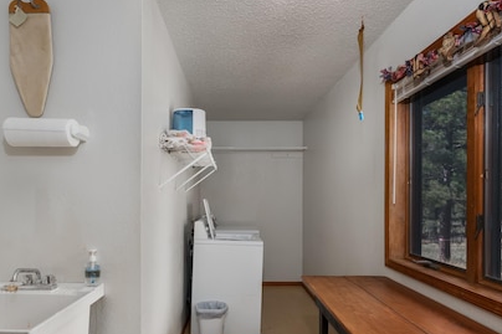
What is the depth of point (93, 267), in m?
1.71
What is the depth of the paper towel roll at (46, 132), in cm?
160.2
